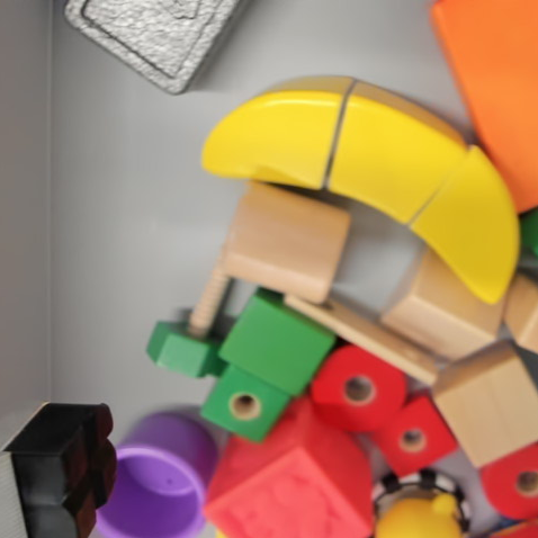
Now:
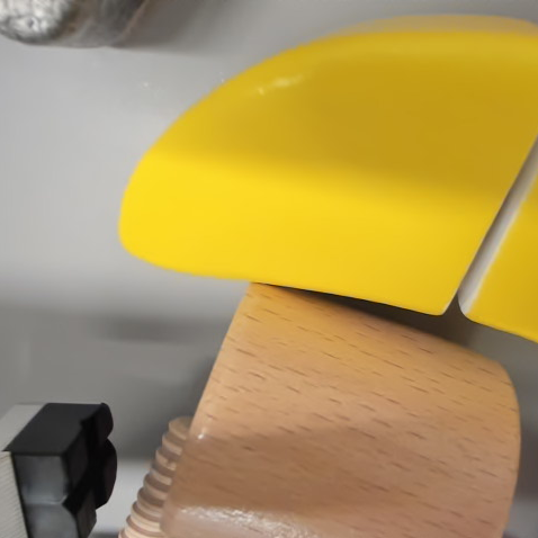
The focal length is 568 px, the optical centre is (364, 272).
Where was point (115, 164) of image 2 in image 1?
[193, 138]
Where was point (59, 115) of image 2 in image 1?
[172, 118]
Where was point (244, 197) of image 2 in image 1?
[245, 146]
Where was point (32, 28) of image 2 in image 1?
[175, 90]
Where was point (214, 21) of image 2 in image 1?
[232, 81]
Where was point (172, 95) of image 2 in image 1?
[216, 110]
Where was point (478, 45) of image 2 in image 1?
[314, 97]
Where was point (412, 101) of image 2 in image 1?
[297, 114]
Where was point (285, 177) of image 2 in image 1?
[258, 139]
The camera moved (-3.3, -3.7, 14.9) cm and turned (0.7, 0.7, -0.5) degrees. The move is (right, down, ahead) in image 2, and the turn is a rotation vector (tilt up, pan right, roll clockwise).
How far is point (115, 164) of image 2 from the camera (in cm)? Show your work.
Match in image 1: (193, 138)
Lens distortion: small
Corrected for the turn = (193, 138) rotated by (-0.7, -0.7, 0.5) degrees = (187, 143)
Parallax in x = 187 − 115 = 72 px
Pixels from centre = 187 − 364 = -177 px
Depth = (focal length × move right − pixels from centre × move ahead) ÷ parallax = (568 × (-3.3) − (-177) × 14.9) ÷ 72 = (-1874.4 − (-2637.3)) ÷ 72 = 762.9 ÷ 72 = 10.6 cm
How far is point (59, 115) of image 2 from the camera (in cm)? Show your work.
Match in image 1: (172, 118)
Lens distortion: small
Corrected for the turn = (172, 118) rotated by (-0.7, -0.7, 0.5) degrees = (166, 123)
Parallax in x = 166 − 59 = 107 px
Pixels from centre = 166 − 364 = -198 px
Depth = (focal length × move right − pixels from centre × move ahead) ÷ parallax = (568 × (-3.3) − (-198) × 14.9) ÷ 107 = (-1874.4 − (-2950.2)) ÷ 107 = 1075.8 ÷ 107 = 10.1 cm
